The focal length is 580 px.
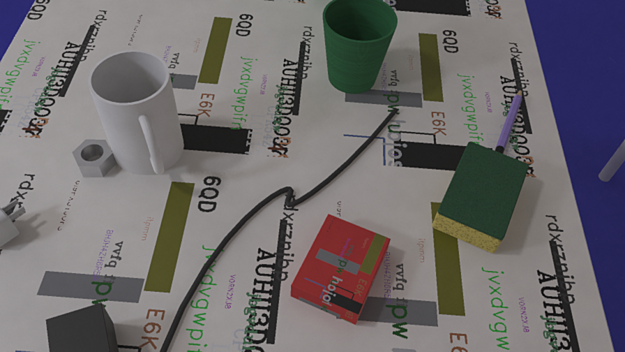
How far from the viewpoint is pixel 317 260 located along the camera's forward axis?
0.57 m

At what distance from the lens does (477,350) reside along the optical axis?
0.55 metres

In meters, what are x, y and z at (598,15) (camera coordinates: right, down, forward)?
(0.926, -0.521, 1.871)

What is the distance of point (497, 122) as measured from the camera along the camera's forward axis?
0.73m

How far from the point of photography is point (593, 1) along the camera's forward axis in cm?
191.5

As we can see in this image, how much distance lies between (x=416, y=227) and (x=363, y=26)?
0.908ft

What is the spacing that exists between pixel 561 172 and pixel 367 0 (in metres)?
0.31

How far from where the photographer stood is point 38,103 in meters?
0.71

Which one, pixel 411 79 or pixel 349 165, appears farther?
pixel 411 79

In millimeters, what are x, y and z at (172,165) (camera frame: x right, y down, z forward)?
(-161, -12, 665)

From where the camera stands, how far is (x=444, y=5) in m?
0.87

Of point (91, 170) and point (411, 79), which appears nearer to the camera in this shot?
point (91, 170)

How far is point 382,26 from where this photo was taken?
0.72 m

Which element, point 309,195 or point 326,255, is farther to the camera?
point 309,195

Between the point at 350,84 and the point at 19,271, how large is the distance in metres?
0.43

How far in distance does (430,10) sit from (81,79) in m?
0.50

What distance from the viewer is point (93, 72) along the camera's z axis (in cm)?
59.1
